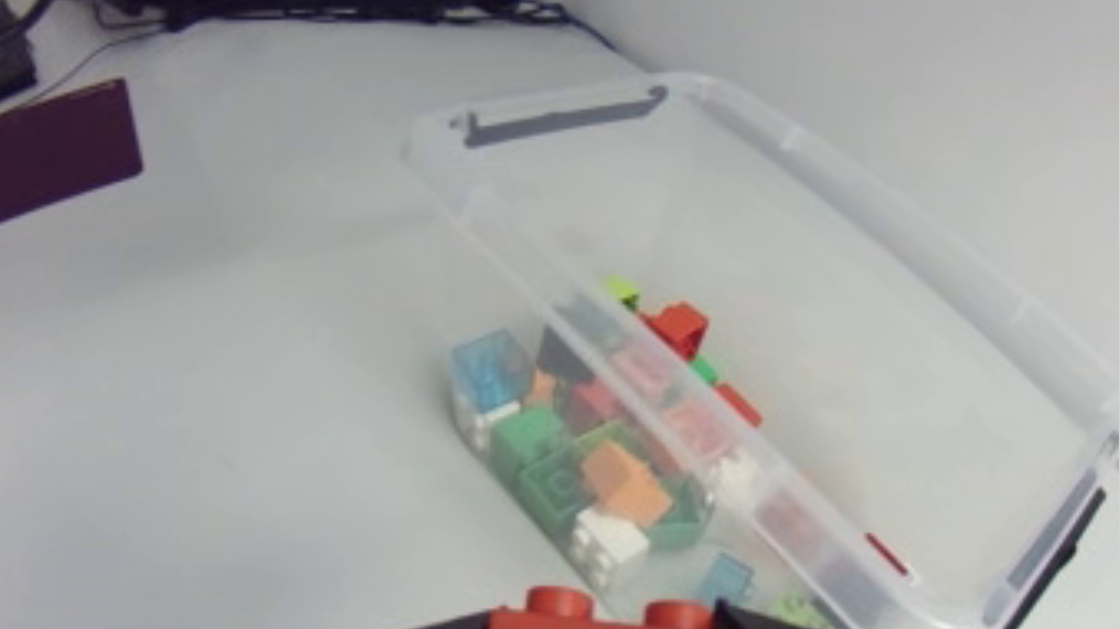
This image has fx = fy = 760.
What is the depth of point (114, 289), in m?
0.425
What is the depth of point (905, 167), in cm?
61.2
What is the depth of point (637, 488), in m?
0.270
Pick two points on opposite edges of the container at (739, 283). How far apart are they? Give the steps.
True size ~ 22.9 cm
Edge pixels: (576, 564), (861, 169)
Apparent size = sqrt((861 - 576)**2 + (564 - 169)**2) = 487 px
